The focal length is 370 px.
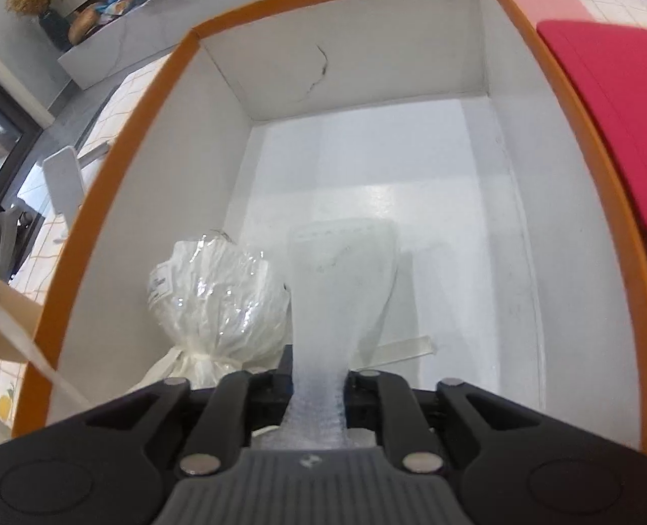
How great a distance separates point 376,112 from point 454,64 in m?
0.078

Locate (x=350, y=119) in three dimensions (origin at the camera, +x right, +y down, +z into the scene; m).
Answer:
(0.023, -0.120, 0.305)

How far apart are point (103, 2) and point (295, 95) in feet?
6.809

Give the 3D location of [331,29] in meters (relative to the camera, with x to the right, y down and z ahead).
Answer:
(0.008, -0.176, 0.250)

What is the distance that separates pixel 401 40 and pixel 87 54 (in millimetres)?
2193

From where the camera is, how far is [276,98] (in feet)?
1.021

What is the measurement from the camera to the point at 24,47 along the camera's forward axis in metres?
1.463

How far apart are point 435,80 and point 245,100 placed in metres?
0.166

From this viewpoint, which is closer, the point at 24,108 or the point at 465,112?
the point at 465,112

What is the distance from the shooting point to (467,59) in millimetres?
255

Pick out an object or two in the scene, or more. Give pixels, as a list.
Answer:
- pale foam sleeve (344, 273)
- orange box (117, 162)

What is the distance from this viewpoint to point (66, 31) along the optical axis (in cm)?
152.8

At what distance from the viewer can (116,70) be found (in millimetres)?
1736

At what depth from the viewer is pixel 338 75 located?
0.940 feet

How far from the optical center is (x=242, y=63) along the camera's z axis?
27.9cm

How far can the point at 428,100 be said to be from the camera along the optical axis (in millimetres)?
291

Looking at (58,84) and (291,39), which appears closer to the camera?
(291,39)

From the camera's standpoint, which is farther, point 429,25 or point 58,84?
point 58,84
